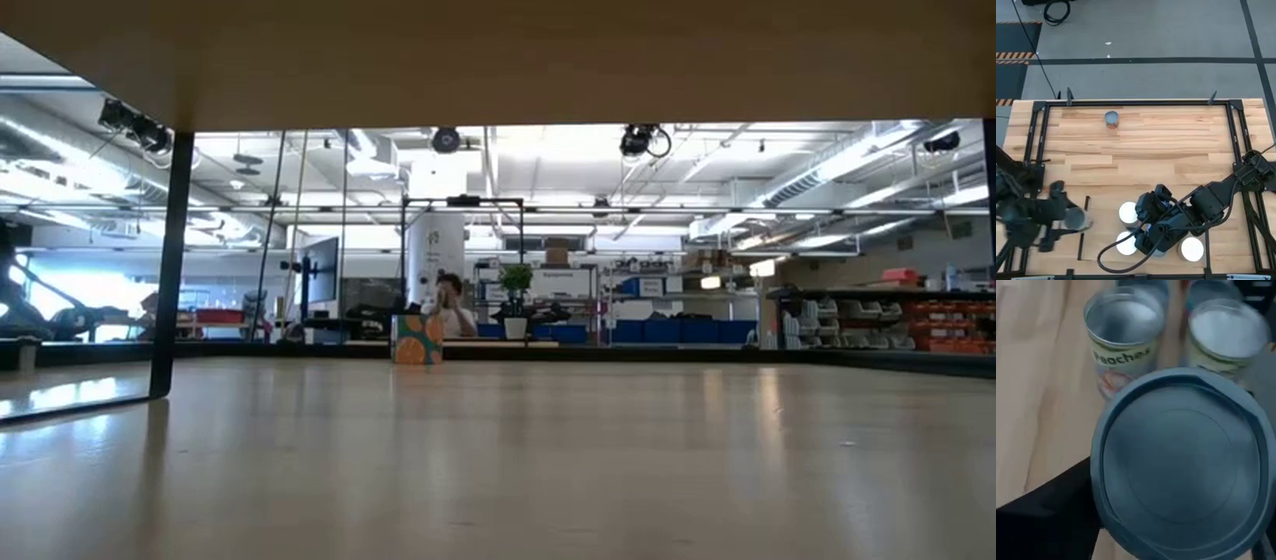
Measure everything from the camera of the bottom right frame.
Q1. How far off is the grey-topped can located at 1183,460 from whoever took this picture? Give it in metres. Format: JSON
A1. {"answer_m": 0.095}

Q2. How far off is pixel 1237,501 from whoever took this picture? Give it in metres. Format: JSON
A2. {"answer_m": 0.089}

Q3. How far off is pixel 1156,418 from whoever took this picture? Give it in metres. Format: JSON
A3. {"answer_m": 0.097}

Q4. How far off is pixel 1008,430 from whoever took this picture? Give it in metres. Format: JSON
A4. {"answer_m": 0.439}

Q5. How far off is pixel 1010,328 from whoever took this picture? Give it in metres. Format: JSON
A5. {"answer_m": 0.540}

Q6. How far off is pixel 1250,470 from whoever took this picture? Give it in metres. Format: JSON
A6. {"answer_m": 0.089}

